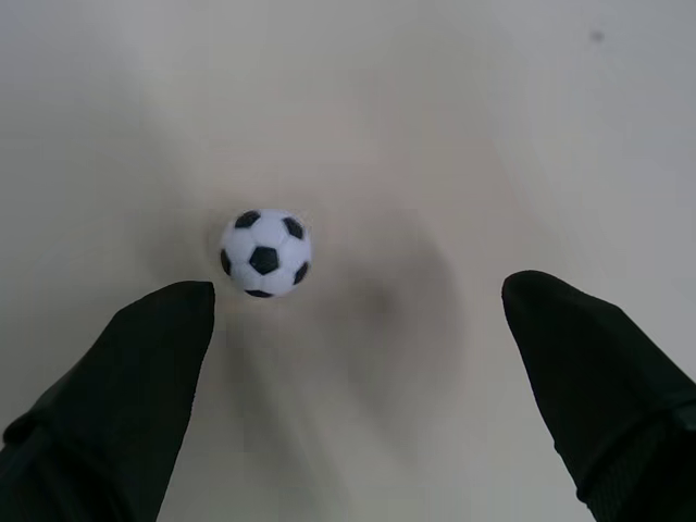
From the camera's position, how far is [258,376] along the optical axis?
0.349ft

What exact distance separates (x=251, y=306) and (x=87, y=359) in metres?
0.048

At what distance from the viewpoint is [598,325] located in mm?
69

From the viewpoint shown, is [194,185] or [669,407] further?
[194,185]

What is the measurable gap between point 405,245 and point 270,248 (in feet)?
0.132

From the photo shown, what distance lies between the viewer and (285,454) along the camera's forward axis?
10.4 centimetres

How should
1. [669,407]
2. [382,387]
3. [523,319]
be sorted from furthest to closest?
[382,387] → [523,319] → [669,407]

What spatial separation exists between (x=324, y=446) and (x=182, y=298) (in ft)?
0.172

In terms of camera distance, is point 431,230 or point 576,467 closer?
point 576,467

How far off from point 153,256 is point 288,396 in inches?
1.89

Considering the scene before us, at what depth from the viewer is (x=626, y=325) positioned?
0.225ft

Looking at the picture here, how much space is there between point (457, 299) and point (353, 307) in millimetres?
29

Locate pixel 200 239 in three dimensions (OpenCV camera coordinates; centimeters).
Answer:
(-3.6, -0.5, 10.8)

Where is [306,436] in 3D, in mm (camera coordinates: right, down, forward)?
(-9, 44, 106)

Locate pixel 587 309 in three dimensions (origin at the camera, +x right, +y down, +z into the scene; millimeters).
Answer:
(42, 8, 73)

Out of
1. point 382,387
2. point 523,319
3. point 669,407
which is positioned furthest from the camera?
point 382,387

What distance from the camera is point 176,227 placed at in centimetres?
10.8

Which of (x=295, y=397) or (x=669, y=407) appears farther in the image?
(x=295, y=397)

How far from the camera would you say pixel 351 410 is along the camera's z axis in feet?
0.360

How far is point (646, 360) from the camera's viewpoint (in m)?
0.063

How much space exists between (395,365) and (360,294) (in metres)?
0.021

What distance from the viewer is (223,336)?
10.6 cm

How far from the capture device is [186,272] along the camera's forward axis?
0.106 meters
